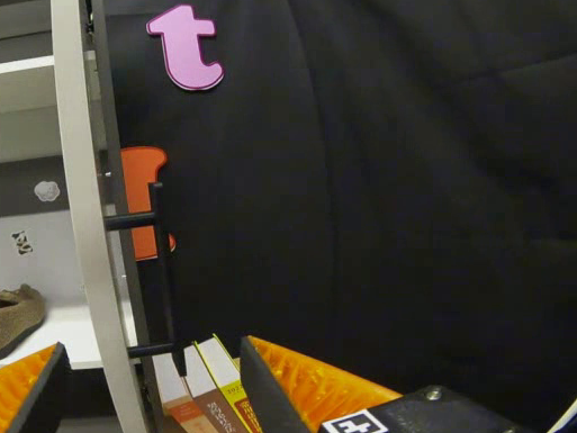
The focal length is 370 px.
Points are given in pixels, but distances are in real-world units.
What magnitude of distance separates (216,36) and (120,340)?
95.0 cm

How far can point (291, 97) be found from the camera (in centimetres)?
96.5

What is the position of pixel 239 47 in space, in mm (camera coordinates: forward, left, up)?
(895, 106, 524)

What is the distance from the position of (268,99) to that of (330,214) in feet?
1.295

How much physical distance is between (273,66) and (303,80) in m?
0.098

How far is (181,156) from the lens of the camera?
82.5cm

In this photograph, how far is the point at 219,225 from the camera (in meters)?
0.877

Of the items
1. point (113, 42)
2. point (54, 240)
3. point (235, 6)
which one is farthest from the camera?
point (235, 6)

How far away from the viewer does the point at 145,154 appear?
767 mm

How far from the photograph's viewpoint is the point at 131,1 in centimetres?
74.7

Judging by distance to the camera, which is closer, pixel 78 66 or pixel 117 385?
pixel 78 66

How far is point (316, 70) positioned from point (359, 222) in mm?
518

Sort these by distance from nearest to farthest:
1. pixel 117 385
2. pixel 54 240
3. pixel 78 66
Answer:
pixel 78 66 → pixel 117 385 → pixel 54 240

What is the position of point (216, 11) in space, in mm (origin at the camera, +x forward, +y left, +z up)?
(868, 157, 659)

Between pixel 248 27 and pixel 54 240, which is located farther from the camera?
pixel 248 27

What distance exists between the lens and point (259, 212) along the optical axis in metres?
0.924

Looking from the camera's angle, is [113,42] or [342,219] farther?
[342,219]

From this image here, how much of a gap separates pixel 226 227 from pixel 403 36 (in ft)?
2.352

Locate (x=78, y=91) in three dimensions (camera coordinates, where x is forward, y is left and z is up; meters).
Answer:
(0.142, 0.099, 0.069)

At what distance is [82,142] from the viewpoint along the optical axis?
0.147m

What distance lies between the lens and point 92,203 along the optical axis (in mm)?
153

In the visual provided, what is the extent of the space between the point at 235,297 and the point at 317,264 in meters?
0.254

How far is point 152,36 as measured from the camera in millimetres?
773
